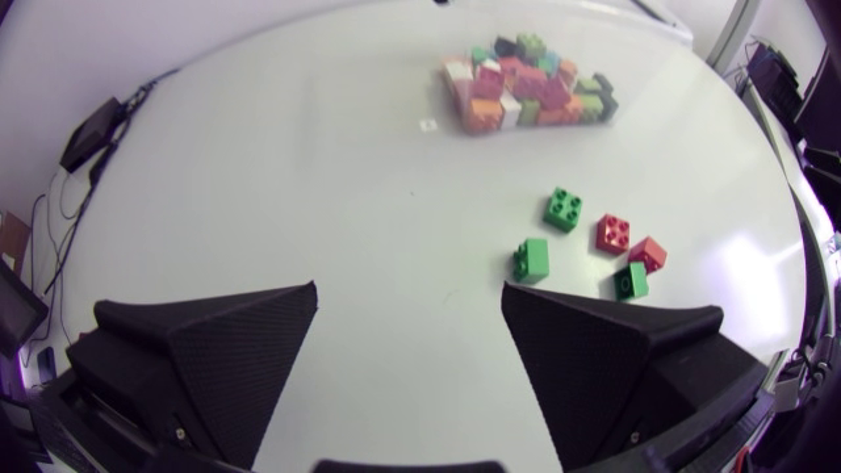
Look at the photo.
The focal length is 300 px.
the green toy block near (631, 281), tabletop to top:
3.1 centimeters
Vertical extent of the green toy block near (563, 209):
2.1 centimeters
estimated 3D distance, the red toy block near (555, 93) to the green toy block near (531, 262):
17.9 centimeters
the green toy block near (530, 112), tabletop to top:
4.8 centimeters
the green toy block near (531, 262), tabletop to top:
3.2 centimeters
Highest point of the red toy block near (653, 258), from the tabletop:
3.1 centimeters
